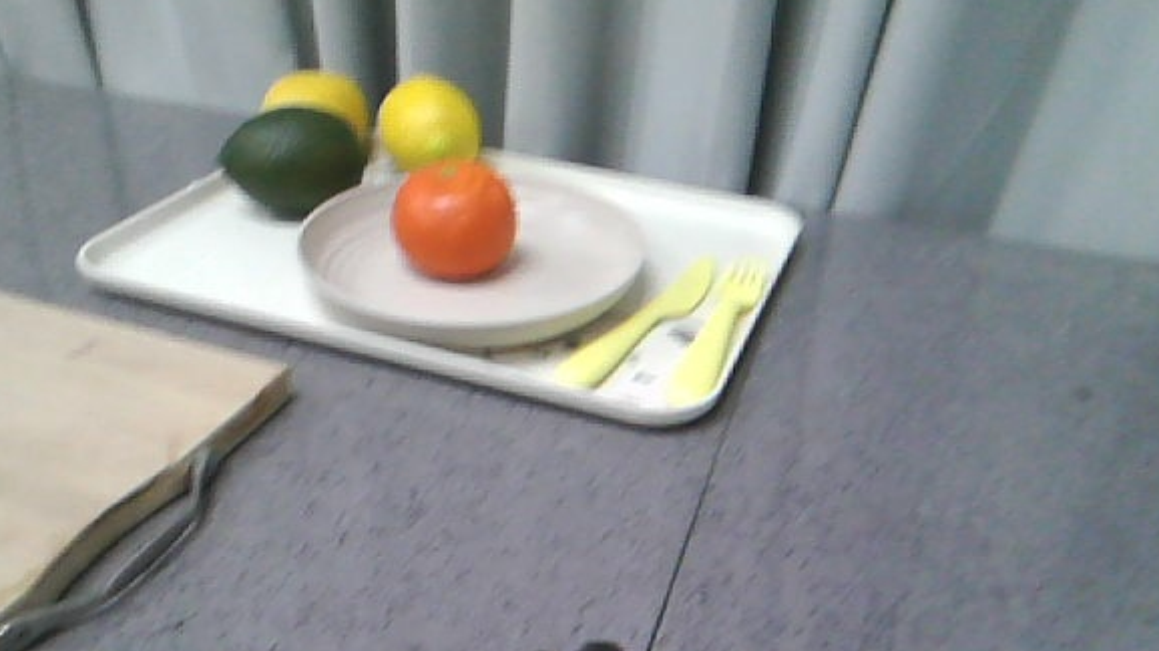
Checking the orange located at column 452, row 209 against the wooden cutting board, the one with less depth is the wooden cutting board.
From the image, the width of the orange located at column 452, row 209 is estimated at 0.069 m.
In the real scene, the orange located at column 452, row 209 and the plate located at column 577, row 256 are separated by 0.103 m, point to point.
The actual distance between the wooden cutting board located at column 69, row 416 and the white tray located at column 201, row 254 is close to 0.193 m.
